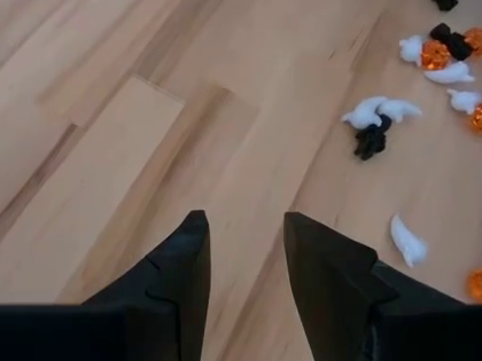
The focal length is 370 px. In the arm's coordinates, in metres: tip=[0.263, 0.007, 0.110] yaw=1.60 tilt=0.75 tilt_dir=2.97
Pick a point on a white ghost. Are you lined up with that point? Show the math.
White ghost: pixel (410, 244)
Where the gripper would land if lowered straight down: (202, 273)
Offset right in the image ≈ 0.131 m
Offset up in the image ≈ 0.018 m
Image right, in the arm's axes = (cos(yaw), sin(yaw)) = (cos(1.60), sin(1.60)) = (-0.029, 1.000)
Image up, in the arm's axes = (-sin(yaw), cos(yaw)) = (-1.000, -0.029)
Move = offset right × image right + offset up × image up = 0.131 × (-0.029, 1.000) + 0.018 × (-1.000, -0.029) = (-0.022, 0.130) m
Goal = tip + move = (0.263, 0.007) + (-0.022, 0.130) = (0.241, 0.137) m
Distance to move = √((-0.022)² + 0.130²) = 0.132 m
Lined up (within 0.02 m)? 0.132 ≥ 0.02, so no
